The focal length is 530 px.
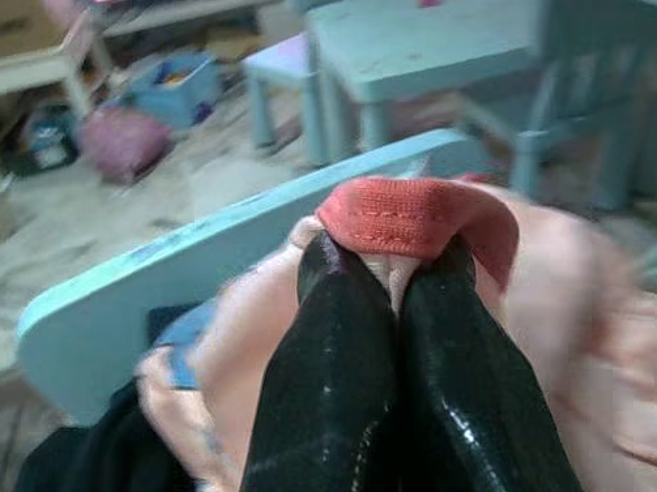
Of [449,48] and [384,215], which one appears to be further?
[449,48]

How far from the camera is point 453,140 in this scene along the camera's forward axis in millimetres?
440

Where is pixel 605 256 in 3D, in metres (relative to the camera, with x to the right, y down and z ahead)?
(0.144, 0.006, 0.271)

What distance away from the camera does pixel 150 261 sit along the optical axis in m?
0.365

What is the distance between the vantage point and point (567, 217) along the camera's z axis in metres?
0.280

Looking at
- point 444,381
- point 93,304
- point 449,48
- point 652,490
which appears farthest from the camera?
point 449,48

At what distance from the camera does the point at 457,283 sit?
0.073 metres

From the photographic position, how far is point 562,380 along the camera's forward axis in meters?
0.223

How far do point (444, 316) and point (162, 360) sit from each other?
207mm

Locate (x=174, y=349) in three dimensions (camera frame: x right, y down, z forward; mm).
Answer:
(-72, 48, 251)

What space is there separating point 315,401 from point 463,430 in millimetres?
16

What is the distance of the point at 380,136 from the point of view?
1.008 m

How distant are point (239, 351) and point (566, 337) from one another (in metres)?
0.171

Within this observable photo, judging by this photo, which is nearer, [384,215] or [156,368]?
[384,215]

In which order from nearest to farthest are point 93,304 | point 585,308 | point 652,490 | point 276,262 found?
point 276,262 < point 652,490 < point 585,308 < point 93,304

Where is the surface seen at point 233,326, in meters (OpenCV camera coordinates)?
(-0.020, 0.017, 0.113)

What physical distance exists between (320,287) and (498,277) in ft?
0.149

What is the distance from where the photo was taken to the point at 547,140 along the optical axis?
1047mm

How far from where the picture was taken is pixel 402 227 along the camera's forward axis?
3.02 inches

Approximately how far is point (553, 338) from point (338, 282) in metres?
0.187

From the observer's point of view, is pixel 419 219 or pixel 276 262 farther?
pixel 276 262

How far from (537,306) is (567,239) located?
48mm

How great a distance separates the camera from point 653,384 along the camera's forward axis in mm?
229
